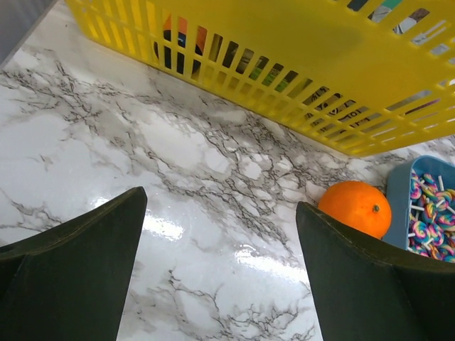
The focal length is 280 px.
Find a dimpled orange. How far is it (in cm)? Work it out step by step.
Location: (354, 202)
Edge pixels: (328, 189), (390, 221)
Size in the image = √((390 − 328)² + (221 − 189)²) = 70 px
Real size ≈ 7.1 cm
Distance = focal length × real size ÷ size in the image = 280 × 7.1 ÷ 70 = 28.4 cm
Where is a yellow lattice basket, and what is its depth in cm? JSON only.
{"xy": [357, 83], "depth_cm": 23.6}
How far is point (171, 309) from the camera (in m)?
0.276
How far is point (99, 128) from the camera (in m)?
0.304
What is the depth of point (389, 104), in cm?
24.7
